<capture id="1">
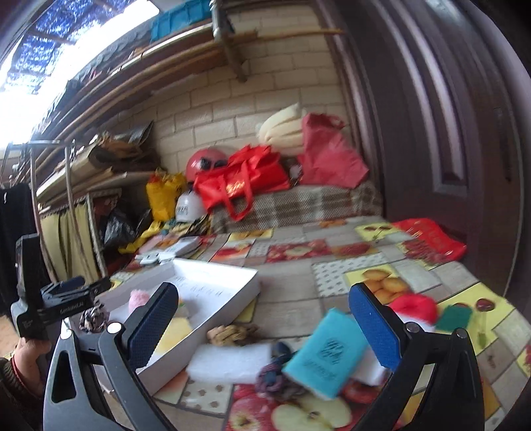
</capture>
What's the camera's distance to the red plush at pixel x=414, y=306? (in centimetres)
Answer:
16.9 centimetres
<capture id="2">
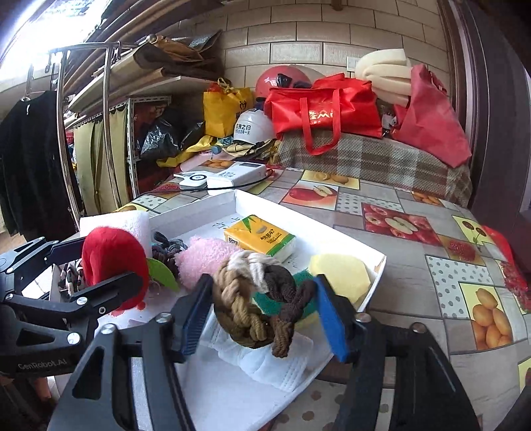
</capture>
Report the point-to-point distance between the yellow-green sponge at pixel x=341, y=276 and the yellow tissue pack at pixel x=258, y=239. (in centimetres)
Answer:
9.9 centimetres
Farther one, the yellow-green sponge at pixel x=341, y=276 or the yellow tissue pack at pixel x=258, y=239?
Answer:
the yellow tissue pack
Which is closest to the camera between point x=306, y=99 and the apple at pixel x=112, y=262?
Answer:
the apple at pixel x=112, y=262
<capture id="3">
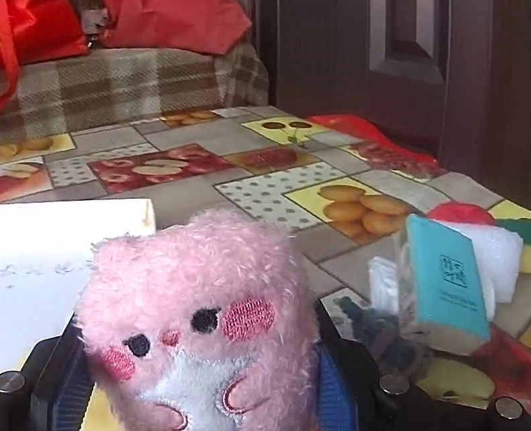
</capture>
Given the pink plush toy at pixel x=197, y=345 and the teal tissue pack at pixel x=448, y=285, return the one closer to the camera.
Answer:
the pink plush toy
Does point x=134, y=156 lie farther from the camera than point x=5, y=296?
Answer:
yes
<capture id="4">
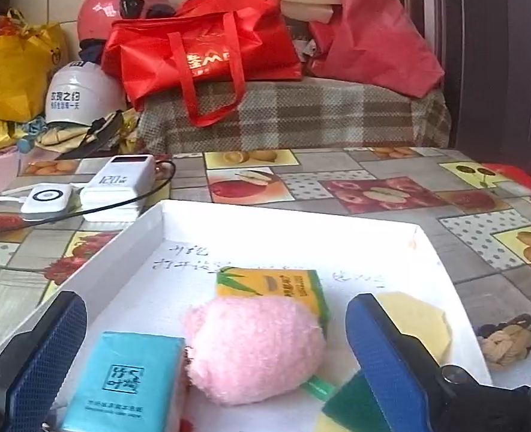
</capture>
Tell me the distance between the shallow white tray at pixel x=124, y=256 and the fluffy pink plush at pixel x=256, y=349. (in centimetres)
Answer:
15.8 centimetres
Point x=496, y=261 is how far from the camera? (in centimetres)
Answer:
34.1 centimetres
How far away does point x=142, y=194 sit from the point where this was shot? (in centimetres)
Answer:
41.1 centimetres
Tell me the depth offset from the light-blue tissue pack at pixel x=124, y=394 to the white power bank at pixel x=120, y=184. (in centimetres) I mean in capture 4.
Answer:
24.8 centimetres
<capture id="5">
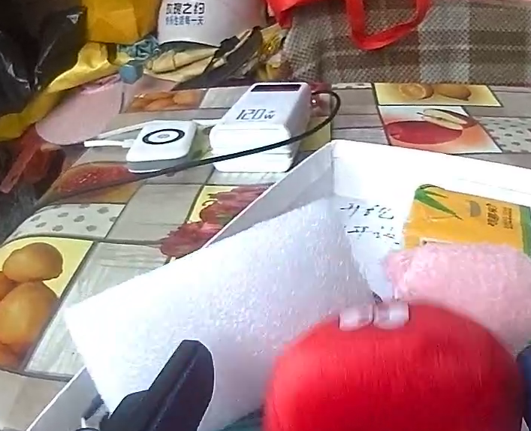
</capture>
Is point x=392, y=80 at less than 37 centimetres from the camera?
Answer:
no
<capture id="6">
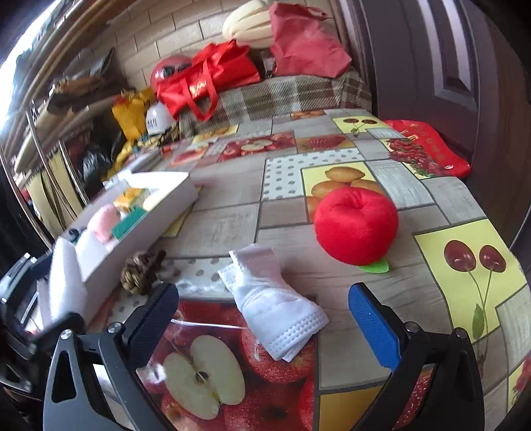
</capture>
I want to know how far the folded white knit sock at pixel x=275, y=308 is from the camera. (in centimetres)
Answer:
11.2 centimetres
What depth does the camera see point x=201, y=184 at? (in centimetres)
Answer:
33.6 centimetres
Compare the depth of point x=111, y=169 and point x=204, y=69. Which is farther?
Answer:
point x=111, y=169
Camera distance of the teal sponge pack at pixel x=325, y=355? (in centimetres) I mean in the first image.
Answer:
13.4 centimetres
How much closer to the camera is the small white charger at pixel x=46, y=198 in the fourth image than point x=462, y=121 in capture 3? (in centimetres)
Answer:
32.6 centimetres
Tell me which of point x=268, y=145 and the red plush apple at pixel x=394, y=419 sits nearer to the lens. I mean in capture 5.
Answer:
the red plush apple at pixel x=394, y=419
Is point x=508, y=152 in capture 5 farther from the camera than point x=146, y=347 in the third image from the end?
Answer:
yes
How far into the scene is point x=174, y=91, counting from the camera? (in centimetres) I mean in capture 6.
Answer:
61.8 centimetres
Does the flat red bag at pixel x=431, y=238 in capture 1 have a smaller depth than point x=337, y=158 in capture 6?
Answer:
no
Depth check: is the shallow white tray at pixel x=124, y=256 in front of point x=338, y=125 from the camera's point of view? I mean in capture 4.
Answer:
yes
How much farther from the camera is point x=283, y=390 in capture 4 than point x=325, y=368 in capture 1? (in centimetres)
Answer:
5.3 centimetres
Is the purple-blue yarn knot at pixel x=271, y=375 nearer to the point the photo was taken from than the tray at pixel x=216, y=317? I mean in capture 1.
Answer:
yes
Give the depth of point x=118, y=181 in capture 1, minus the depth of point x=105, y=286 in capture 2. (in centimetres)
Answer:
78.6 centimetres
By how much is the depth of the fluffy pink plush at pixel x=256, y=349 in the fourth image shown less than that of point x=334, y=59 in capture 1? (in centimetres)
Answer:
65.1 centimetres
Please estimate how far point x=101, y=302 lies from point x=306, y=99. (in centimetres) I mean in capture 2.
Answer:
72.7 centimetres
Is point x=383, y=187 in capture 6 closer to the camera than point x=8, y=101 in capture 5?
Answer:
yes
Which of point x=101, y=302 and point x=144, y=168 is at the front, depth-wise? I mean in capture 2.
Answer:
point x=101, y=302
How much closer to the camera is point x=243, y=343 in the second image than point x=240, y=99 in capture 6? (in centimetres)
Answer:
53.5 centimetres
